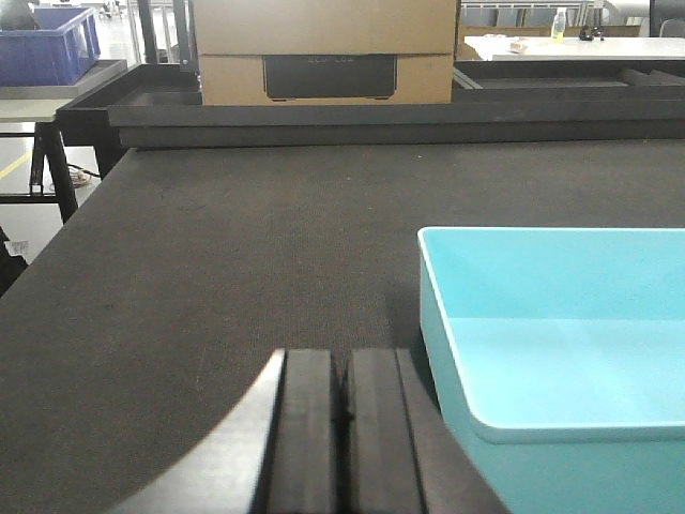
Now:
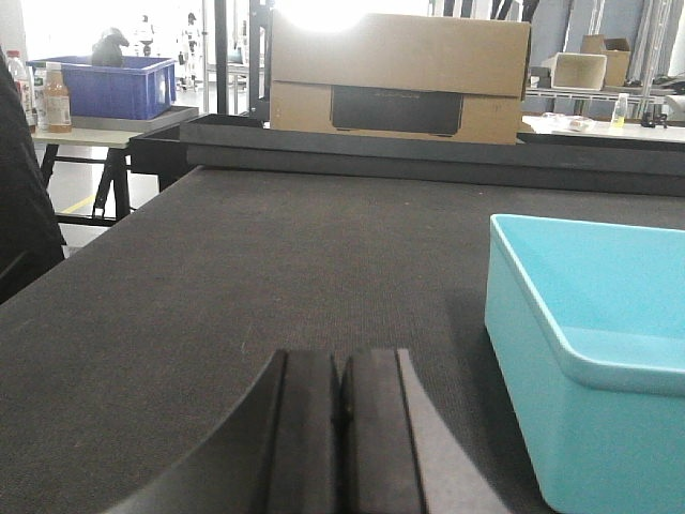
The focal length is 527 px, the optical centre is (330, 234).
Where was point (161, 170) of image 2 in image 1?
[95, 141]
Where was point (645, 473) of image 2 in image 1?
[546, 496]
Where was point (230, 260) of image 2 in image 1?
[177, 274]
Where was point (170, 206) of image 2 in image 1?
[109, 207]
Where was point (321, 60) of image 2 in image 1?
[249, 28]
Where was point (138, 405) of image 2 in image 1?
[105, 464]
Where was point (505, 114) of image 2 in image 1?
[439, 71]
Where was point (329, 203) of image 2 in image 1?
[271, 187]
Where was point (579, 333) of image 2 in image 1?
[504, 325]
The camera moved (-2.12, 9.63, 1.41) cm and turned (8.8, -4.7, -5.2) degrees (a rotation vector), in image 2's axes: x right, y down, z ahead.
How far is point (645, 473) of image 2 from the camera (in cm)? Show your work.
Same point in image 1: (546, 496)
Lens distortion: small
Without the rotation = (546, 496) rotated by (-8.8, 4.7, 5.2) degrees = (591, 644)
Shift in y = 644 - 473 = 171 px
Pixels from centre = 644 - 234 = 410 px
Depth = (focal length * move down - pixels from centre * move ahead) / shift = (527 * 9.63 - 410 * 1.41) / 171 = (5075.01 - 578.1) / 171 = 4496.91 / 171 = 26.3 cm
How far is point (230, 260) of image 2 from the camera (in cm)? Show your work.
Same point in image 1: (177, 274)
Lens distortion: small
Without the rotation = (177, 274) rotated by (-8.8, 4.7, 5.2) degrees = (213, 343)
Shift in y = 343 - 260 = 83 px
Pixels from centre = 343 - 234 = 109 px
Depth = (focal length * move down - pixels from centre * move ahead) / shift = (527 * 9.63 - 109 * 1.41) / 83 = (5075.01 - 153.69) / 83 = 4921.32 / 83 = 59.3 cm
